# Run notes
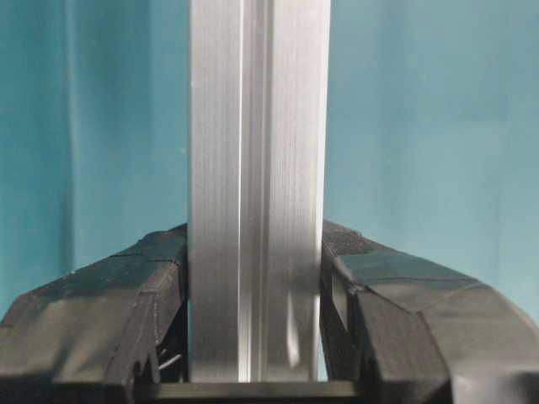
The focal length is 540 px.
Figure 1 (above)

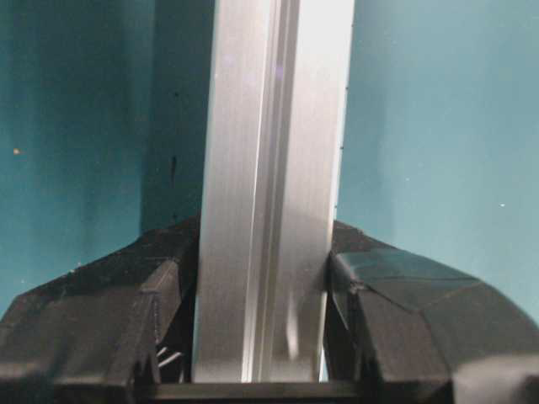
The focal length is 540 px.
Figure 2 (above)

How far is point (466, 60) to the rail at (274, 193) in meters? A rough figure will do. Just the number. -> 0.08
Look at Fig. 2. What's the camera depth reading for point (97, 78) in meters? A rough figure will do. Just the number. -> 0.16
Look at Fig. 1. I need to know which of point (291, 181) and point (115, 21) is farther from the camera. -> point (115, 21)
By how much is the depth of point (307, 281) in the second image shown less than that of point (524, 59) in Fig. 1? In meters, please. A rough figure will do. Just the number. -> 0.27
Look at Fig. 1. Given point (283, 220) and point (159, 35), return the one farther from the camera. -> point (159, 35)
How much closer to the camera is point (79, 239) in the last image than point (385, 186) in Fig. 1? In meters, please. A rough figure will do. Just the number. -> 0.25
